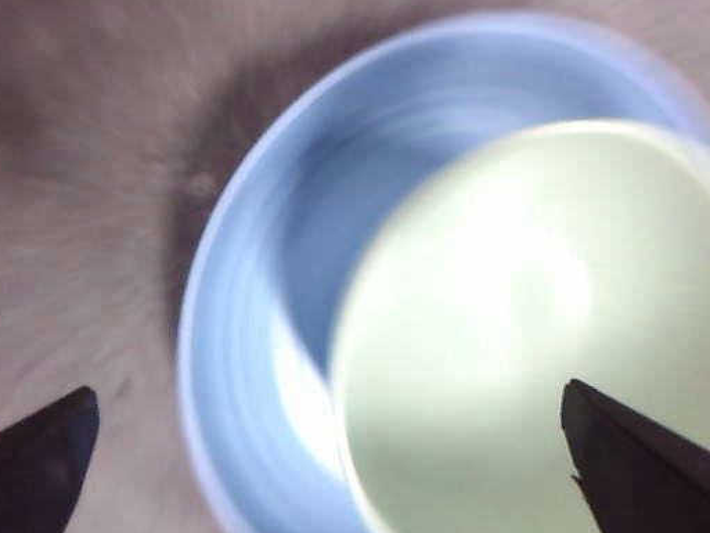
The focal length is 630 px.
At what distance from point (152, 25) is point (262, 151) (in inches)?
2.17

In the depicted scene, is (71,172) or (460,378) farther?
(460,378)

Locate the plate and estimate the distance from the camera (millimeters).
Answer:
[247,332], 200 millimeters

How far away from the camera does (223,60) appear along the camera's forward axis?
19.6 centimetres

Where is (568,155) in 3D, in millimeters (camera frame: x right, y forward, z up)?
(63, 187, 33)

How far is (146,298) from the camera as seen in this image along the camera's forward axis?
0.202 meters

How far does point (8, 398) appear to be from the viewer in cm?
19.5

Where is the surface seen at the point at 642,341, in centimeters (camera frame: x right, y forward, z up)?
(9.9, 22.1, -2.6)

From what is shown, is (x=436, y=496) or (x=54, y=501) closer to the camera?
(x=54, y=501)

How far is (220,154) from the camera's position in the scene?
0.657ft

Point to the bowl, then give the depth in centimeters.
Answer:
[530,346], 23.5 centimeters

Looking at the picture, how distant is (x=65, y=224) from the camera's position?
191 mm

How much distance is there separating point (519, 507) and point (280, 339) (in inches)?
3.65

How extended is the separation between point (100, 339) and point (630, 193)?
173 millimetres

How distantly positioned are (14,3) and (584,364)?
0.217 metres

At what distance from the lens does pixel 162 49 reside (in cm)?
19.0

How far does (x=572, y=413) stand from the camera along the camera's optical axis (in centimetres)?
11.9

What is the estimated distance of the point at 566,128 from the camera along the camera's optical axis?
17.3 centimetres

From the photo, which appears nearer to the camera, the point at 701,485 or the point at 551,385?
the point at 701,485
